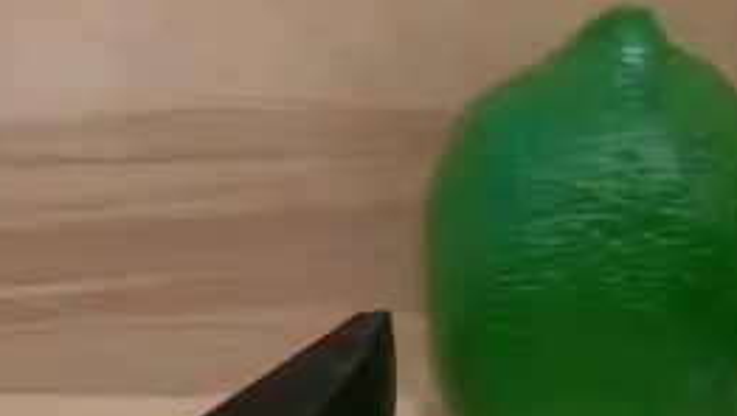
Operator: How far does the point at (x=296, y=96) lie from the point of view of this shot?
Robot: 0.151m
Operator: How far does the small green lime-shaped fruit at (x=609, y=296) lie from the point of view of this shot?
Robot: 0.110m
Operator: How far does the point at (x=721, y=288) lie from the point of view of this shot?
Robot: 0.109m
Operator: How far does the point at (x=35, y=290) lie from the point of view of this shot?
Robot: 0.178m
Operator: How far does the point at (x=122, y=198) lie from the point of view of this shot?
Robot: 0.166m
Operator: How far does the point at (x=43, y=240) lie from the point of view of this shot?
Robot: 0.174m
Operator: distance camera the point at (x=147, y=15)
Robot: 0.154m
